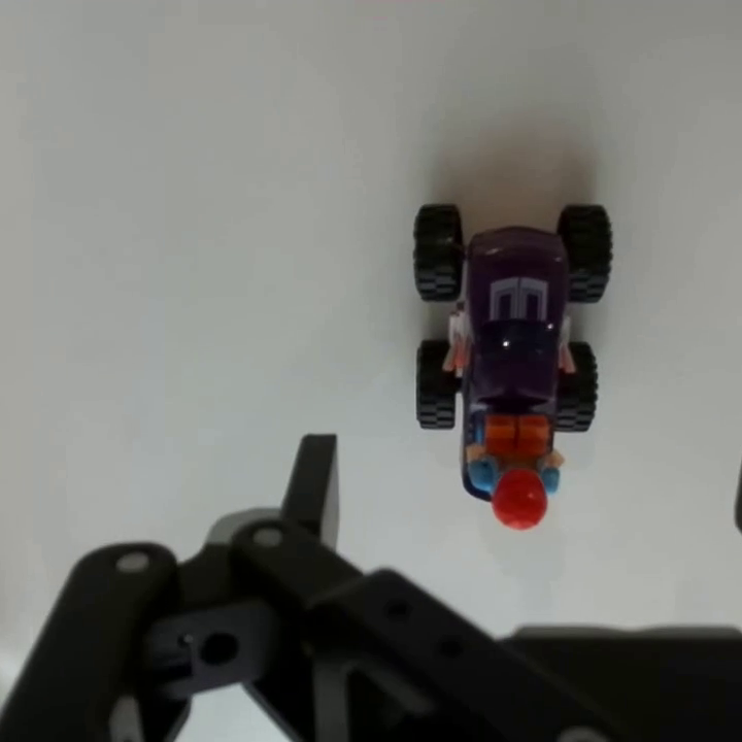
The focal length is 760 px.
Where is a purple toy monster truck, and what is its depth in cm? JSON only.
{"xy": [512, 276], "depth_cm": 19.0}
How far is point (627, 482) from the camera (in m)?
0.26
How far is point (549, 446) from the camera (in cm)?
20.1
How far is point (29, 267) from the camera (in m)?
0.24
